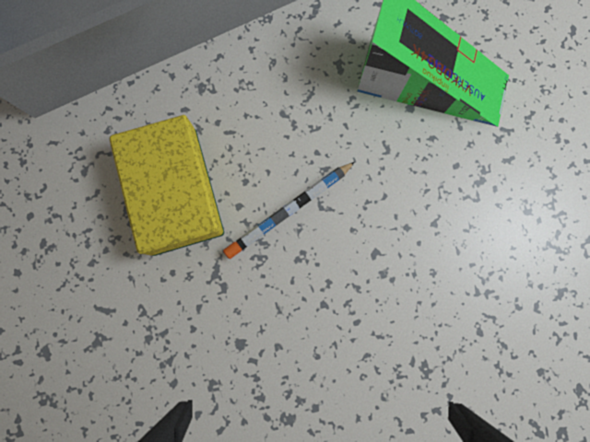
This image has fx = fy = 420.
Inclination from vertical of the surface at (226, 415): 90°
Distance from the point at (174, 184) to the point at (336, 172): 118 mm
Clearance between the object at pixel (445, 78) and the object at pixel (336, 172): 58 mm
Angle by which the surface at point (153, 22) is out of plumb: 0°
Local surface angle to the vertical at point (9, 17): 90°
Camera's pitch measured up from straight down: 8°
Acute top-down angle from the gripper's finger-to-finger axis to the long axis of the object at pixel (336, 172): 37°
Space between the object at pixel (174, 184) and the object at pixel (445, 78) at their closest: 131 mm
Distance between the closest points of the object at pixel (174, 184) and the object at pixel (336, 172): 9 mm
